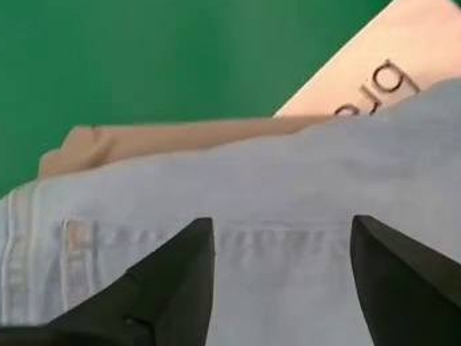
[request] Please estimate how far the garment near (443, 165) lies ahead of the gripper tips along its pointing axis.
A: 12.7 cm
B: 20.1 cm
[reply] A
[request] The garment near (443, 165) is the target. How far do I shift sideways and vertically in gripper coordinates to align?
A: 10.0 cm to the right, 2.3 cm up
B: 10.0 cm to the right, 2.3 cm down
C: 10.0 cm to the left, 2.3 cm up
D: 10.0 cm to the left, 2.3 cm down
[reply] B
